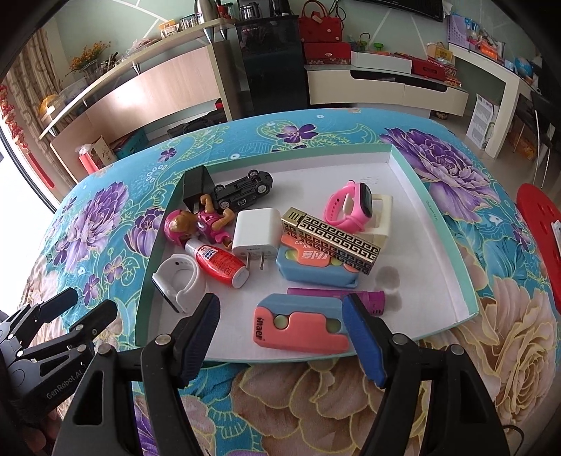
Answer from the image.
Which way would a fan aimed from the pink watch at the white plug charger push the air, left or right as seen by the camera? left
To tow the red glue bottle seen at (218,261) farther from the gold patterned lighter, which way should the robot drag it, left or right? left
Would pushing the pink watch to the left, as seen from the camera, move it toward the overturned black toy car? yes
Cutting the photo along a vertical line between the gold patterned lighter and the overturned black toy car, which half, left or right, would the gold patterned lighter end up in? right
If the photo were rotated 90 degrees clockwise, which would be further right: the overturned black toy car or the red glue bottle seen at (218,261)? the overturned black toy car
